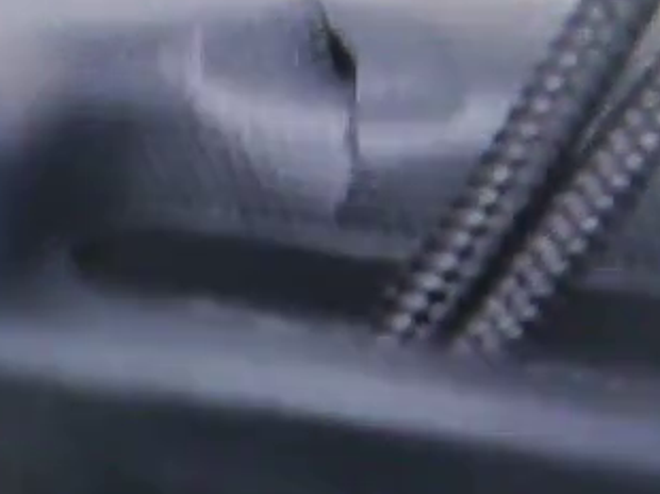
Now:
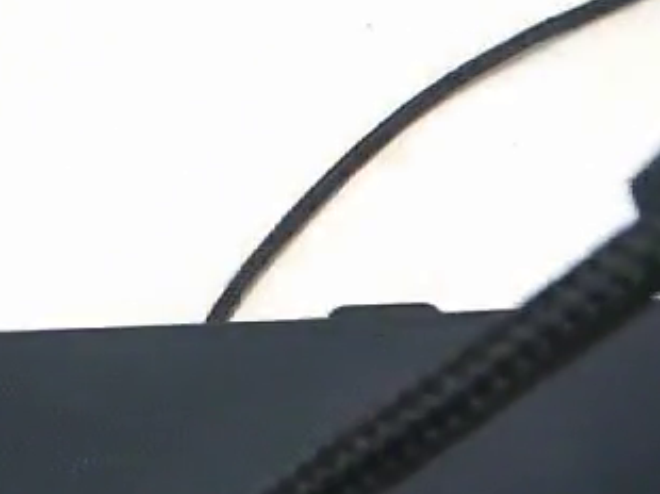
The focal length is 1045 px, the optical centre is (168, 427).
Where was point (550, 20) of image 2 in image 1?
out of view
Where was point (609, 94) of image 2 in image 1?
out of view
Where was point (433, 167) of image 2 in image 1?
out of view
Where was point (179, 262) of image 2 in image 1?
out of view
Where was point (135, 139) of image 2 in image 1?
out of view
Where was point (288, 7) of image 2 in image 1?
out of view
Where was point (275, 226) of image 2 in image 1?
out of view
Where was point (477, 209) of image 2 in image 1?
out of view
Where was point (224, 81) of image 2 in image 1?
out of view
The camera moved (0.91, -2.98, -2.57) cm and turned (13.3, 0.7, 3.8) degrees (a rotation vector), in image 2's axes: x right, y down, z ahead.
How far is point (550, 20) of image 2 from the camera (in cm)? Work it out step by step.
In image 1: out of view, so can't triangulate
Depth by eye ~ 40.3 cm
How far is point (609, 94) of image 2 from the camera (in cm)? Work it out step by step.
In image 1: out of view, so can't triangulate
Depth by eye ~ 38.1 cm
